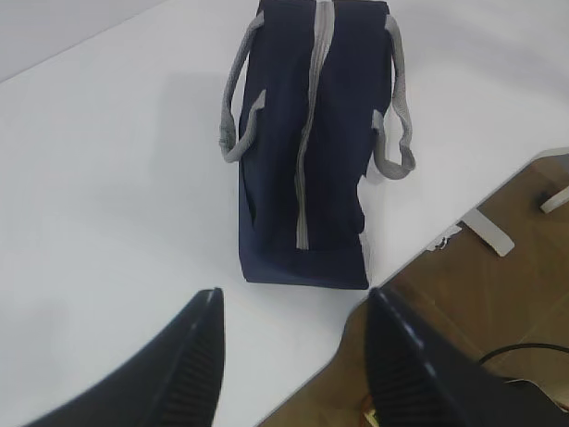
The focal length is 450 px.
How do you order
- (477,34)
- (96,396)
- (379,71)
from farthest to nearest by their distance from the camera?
(477,34) → (379,71) → (96,396)

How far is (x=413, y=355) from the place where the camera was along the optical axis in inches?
3.36

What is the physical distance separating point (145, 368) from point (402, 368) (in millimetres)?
48

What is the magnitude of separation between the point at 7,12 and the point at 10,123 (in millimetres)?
150

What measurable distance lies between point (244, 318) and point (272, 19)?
29.0 cm

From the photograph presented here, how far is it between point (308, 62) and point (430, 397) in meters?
0.31

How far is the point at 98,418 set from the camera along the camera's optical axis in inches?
2.58

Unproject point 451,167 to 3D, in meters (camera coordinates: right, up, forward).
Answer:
(0.203, 0.057, 0.556)

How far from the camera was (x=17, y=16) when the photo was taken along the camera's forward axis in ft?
2.06

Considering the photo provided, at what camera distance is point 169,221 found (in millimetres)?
535

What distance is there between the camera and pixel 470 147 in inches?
22.37

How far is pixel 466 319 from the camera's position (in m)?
1.23

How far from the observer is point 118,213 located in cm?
54.6

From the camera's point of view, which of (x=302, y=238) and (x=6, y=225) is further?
(x=6, y=225)

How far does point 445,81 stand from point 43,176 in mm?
544

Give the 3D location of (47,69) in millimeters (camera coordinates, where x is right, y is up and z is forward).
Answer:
(-349, 213, 675)

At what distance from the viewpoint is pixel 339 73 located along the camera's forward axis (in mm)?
356

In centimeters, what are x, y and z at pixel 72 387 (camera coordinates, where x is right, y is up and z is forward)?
(-20.6, -16.9, 45.3)

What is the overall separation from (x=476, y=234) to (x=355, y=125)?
111.0 centimetres

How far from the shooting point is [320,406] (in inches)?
45.01

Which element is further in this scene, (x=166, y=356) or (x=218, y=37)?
(x=218, y=37)

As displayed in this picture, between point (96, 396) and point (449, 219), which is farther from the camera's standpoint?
point (449, 219)

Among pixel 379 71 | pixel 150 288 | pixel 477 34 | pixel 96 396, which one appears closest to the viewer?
pixel 96 396
